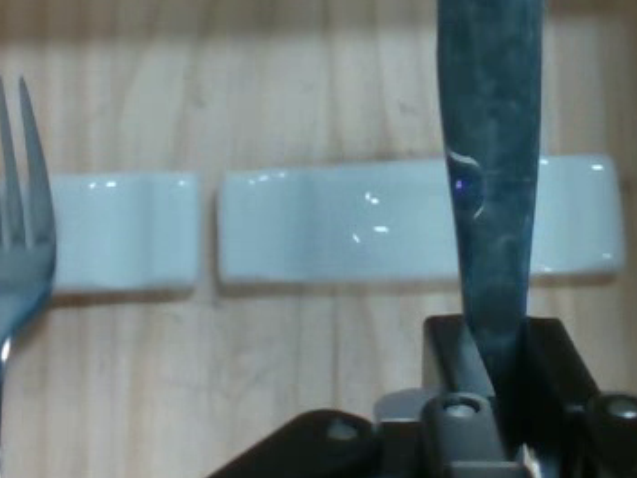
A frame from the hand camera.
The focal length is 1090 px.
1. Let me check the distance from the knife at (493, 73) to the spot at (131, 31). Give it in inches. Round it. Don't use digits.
seven inches
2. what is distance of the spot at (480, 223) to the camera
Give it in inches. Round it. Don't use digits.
seven inches
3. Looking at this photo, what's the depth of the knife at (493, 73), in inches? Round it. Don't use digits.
seven inches
